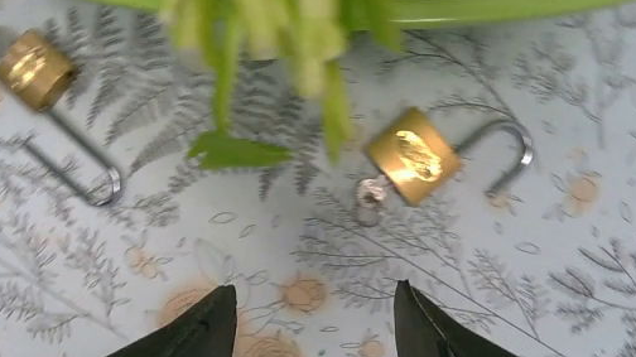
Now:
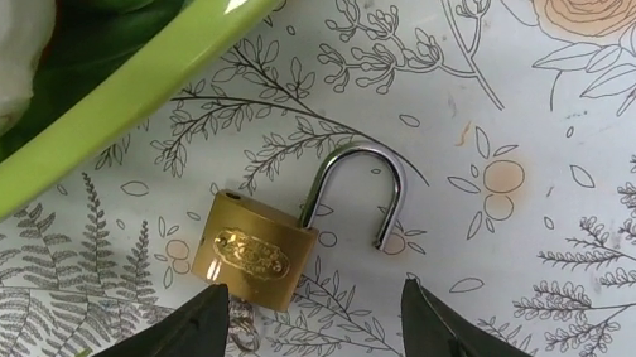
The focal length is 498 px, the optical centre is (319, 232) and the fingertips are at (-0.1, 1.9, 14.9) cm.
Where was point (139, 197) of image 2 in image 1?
[346, 82]
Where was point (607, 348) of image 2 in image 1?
[589, 329]
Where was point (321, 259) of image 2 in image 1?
[447, 187]
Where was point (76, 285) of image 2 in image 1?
[255, 119]
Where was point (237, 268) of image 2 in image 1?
[401, 160]
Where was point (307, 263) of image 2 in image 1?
[442, 183]
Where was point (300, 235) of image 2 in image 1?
[455, 160]
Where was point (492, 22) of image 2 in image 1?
[622, 96]
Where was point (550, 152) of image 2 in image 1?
[616, 188]
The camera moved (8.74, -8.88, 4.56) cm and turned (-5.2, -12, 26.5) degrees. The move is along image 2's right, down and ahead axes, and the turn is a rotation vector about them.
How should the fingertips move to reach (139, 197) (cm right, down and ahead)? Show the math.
Same point in image 1: (346, 82)
Lens distortion: small
Without the rotation = (346, 82) rotated by (5.2, 12, -26.5) degrees = (367, 9)
Disparity in x = 367 - 139 = 228 px
Pixels from centre = 367 - 319 = 48 px
Depth = (focal length × move right - pixels from centre × move ahead) / disparity = (498 × 8.74 - 48 × 4.56) / 228 = (4352.52 - 218.88) / 228 = 4133.64 / 228 = 18.1 cm
Right of the camera = (x - centre x) × depth / focal length = (139 - 319) × 18.1 / 498 = -6.5 cm
Down from the camera = (y - centre y) × depth / focal length = (197 - 232) × 18.1 / 498 = -1.3 cm
From the fingertips = (right, down, depth) - fingertips = (-6.5, -1.3, 18.1) - (-0.1, 1.9, 14.9) = (-6.4, -3.2, 3.2) cm
Between the fingers? no
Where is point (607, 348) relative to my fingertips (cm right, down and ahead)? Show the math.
Same point in image 1: (589, 329)
Lens distortion: small
Without the rotation = (589, 329) rotated by (5.2, 12, -26.5) degrees = (747, 119)
Disparity in y = 119 - 348 = -229 px
Pixels from centre = 119 - 232 = -113 px
Depth = (focal length × move down - pixels from centre × move ahead) / disparity = (498 × (-8.88) - (-113) × 4.56) / (-229) = (-4422.24 - (-515.28)) / (-229) = -3906.96 / (-229) = 17.1 cm
Right of the camera ≈ 10.1 cm
Down from the camera ≈ 4.0 cm
From the fingertips = (right, down, depth) - fingertips = (10.1, 4.0, 17.1) - (-0.1, 1.9, 14.9) = (10.2, 2.1, 2.2) cm
Between the fingers? no
